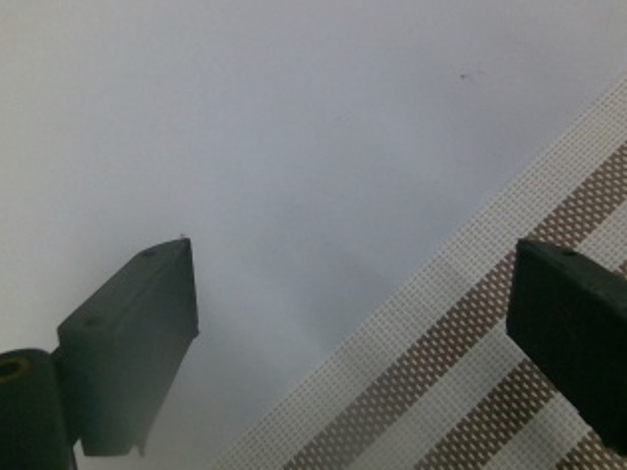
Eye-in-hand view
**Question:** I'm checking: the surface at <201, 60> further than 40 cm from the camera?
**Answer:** no

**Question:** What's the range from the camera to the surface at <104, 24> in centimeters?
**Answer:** 17 cm, roughly.

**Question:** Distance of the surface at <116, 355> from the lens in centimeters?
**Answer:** 6 cm.

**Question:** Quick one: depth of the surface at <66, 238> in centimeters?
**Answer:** Depth: 15 cm.

